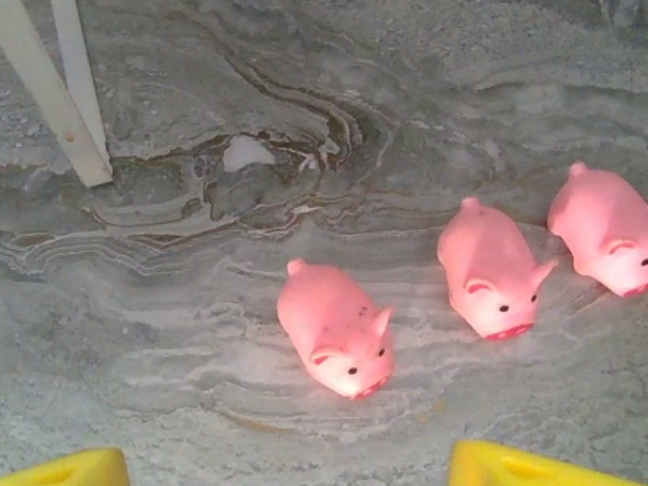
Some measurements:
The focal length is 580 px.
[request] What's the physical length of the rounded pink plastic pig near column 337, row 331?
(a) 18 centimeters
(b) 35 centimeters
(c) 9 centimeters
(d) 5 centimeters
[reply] (d)
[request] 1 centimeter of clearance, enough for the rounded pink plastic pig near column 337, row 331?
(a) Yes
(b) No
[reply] (b)
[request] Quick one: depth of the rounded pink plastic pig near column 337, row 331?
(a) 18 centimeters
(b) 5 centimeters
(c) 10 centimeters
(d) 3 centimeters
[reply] (a)
